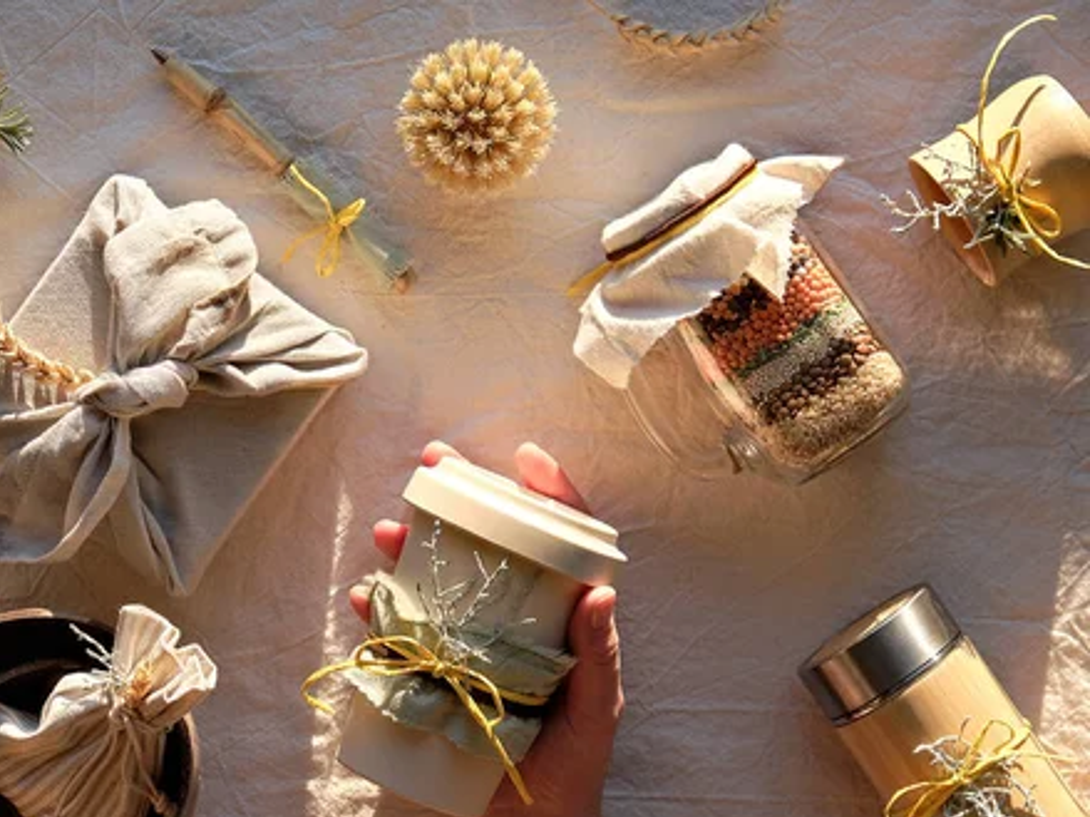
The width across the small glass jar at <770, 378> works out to 10 centimeters.
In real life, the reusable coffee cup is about 13 centimeters long.
